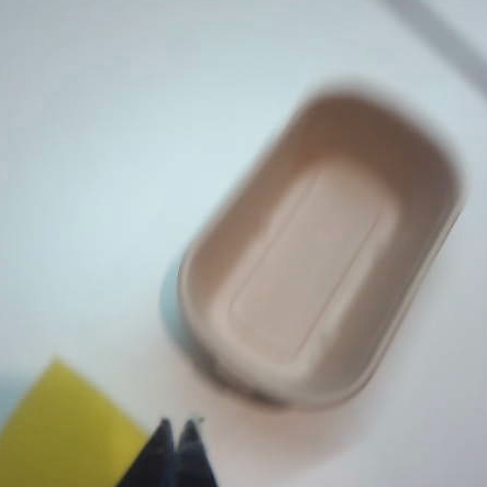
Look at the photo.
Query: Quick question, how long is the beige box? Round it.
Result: The overall length of the beige box works out to 20 centimetres.
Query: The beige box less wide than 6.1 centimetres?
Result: No
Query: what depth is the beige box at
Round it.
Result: From the viewpoint of this photo, the beige box is 33 centimetres away.
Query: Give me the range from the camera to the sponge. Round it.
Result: The camera's distance to the sponge comes out to 24 centimetres.
